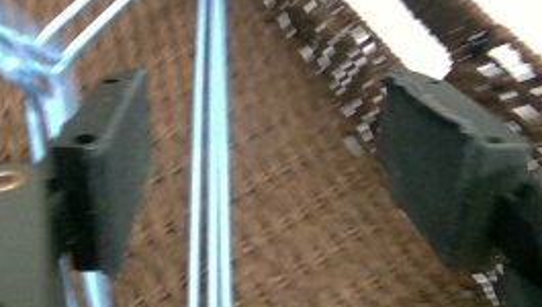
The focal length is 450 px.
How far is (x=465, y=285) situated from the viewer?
252 millimetres

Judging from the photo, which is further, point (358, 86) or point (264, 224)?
point (358, 86)

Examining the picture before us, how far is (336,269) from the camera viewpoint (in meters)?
0.24

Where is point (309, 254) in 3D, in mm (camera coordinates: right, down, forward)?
(20, 53, 237)

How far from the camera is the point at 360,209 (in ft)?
0.85

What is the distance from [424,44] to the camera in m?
0.22

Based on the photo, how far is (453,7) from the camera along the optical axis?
0.20 m

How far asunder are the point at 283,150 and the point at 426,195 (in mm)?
169

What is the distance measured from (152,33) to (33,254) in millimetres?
244

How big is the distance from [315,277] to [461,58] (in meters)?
0.13

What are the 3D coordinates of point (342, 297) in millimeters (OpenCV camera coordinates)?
(36, 73, 231)

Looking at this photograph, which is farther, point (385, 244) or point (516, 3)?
point (516, 3)

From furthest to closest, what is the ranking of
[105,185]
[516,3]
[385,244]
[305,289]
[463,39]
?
[516,3], [385,244], [305,289], [463,39], [105,185]

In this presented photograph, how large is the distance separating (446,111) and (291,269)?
15.7 centimetres

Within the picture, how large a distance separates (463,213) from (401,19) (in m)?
0.17

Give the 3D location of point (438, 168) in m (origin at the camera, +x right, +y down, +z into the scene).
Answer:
(0.034, 0.003, 0.092)

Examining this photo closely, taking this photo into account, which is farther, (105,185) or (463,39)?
(463,39)

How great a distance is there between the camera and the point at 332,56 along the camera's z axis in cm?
27.3

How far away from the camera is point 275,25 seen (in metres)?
0.31

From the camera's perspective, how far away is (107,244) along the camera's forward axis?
82 millimetres

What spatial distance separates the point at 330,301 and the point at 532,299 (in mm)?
162

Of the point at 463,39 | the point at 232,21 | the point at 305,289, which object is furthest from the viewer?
the point at 232,21

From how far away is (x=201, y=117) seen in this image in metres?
0.26
